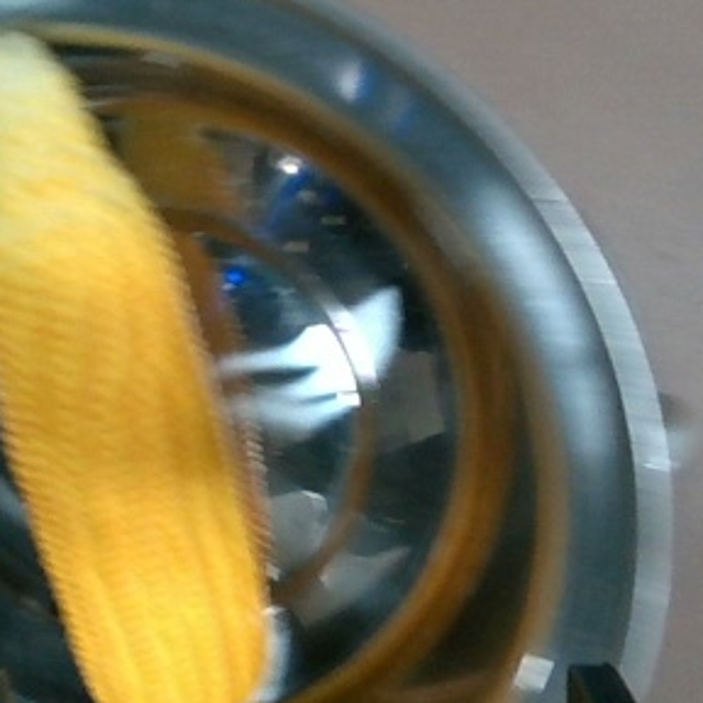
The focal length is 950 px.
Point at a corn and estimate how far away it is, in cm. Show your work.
Position in the image: (130, 467)
Opposite edges: (4, 435), (210, 367)
Span in pixels = sqrt((210 - 4)^2 + (435 - 367)^2) = 217 px
Physical span ≈ 4.4 cm
Distance = focal length * physical span / span in pixels = 950 * 4.4 / 217 = 19.3 cm
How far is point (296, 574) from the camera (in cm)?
29.4
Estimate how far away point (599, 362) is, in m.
0.203
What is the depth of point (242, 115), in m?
0.224
